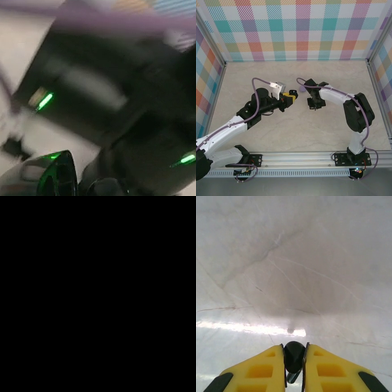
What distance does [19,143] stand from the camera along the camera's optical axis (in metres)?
0.270

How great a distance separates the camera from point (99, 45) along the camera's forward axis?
170mm

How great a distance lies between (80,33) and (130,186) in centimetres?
10.2

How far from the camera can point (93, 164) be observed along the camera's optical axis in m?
0.251

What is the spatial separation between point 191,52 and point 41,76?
0.092m

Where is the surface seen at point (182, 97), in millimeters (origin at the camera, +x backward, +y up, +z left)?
(-170, 0, -41)

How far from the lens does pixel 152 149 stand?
196mm

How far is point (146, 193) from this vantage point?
0.706 ft

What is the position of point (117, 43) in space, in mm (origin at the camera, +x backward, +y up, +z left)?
(-170, 25, -9)

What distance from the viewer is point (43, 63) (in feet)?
0.573

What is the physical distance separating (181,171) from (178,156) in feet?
0.040

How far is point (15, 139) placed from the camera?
0.271 m

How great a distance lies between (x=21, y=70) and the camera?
556 mm

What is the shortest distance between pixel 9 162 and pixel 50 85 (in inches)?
10.40

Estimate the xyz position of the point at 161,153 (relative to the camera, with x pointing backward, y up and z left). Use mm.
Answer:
(-194, -31, -36)

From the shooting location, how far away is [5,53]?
57.3 centimetres

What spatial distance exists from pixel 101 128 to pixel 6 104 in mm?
327
